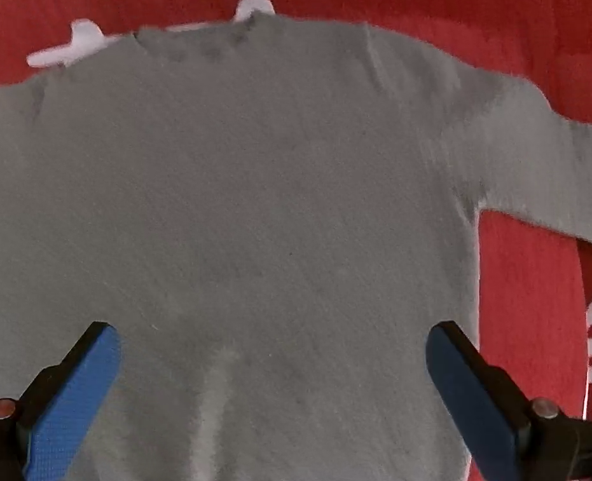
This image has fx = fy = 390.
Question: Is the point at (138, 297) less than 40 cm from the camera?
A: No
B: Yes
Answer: B

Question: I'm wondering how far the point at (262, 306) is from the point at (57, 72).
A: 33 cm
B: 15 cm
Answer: A

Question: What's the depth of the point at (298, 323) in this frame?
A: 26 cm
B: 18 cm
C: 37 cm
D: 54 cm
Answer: A

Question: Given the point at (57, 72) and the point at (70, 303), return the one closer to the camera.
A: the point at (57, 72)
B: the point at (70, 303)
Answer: B

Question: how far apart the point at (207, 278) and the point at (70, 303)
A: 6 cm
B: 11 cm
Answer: B

